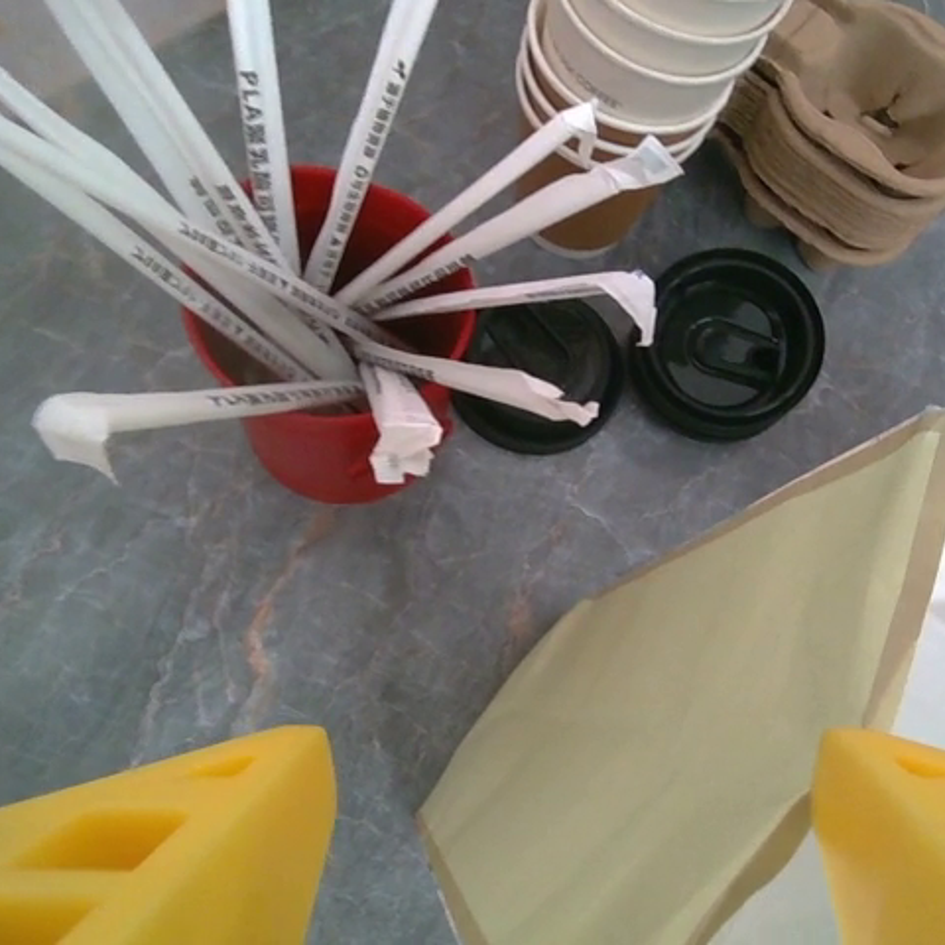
- the red cup at pixel (315, 453) distance along gripper axis: 185 millimeters
- left/right shift for the red cup at pixel (315, 453): left 93 millimeters
